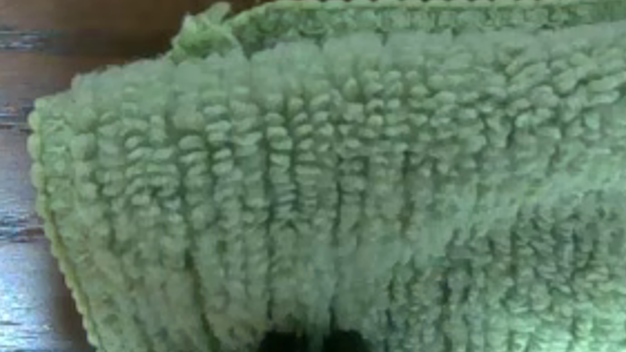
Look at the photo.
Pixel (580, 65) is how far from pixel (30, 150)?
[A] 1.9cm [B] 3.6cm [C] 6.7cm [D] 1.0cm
C
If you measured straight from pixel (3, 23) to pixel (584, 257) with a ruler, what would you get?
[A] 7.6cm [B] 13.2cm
A
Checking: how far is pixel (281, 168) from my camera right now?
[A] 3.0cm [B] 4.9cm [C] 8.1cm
C
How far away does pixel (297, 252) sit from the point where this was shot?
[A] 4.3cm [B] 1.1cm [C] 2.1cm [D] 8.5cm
D
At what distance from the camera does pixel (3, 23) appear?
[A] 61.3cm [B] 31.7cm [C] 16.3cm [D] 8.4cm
D
